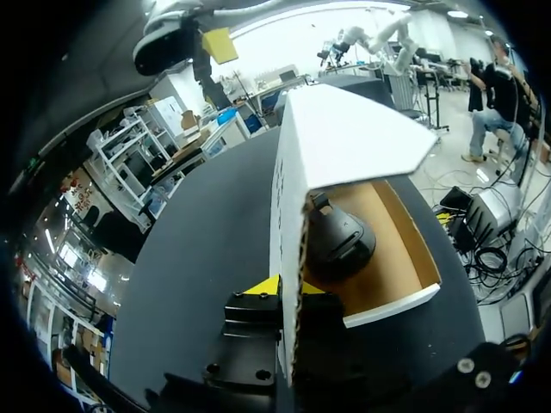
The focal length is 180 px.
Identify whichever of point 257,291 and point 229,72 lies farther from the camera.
point 229,72

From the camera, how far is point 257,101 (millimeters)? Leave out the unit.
3549

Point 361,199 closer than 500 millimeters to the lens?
yes

